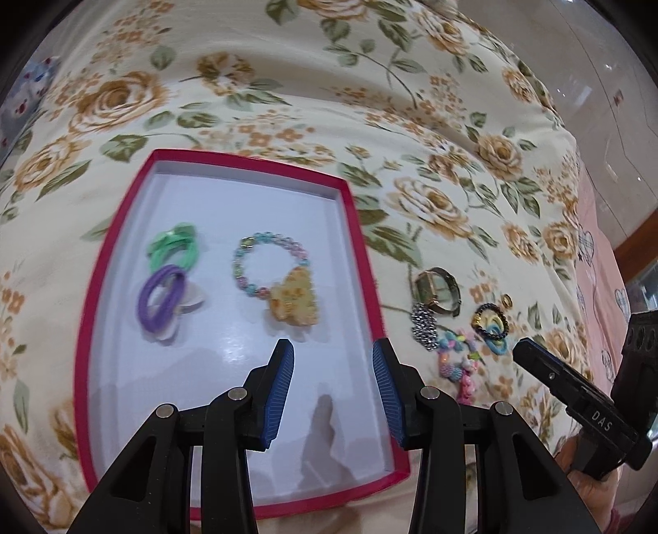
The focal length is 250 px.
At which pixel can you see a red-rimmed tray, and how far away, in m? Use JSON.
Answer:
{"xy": [357, 230], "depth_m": 0.234}

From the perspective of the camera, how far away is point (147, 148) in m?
0.225

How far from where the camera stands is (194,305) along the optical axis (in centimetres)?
16.4

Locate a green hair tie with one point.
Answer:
[174,249]

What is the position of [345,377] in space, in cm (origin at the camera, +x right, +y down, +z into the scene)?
(0.9, 7.4, 18.6)

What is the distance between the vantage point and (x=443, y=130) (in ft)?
1.550

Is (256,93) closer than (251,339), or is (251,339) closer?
(251,339)

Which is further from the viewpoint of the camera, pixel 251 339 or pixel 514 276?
pixel 514 276

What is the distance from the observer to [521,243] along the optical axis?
17.37 inches

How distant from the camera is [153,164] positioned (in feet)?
0.600

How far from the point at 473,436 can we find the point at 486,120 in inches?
27.89

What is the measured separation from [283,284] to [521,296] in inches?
15.14

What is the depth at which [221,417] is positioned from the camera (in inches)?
2.51

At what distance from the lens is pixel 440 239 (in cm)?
31.7

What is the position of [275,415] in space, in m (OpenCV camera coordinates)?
(-0.021, 0.048, 0.079)

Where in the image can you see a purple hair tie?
(160, 298)

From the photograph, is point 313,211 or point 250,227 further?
point 313,211

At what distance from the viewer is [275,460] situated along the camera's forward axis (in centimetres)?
13.5

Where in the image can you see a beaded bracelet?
(267,263)

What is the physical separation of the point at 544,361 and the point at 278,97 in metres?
0.497

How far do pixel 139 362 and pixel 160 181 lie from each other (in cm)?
17.4
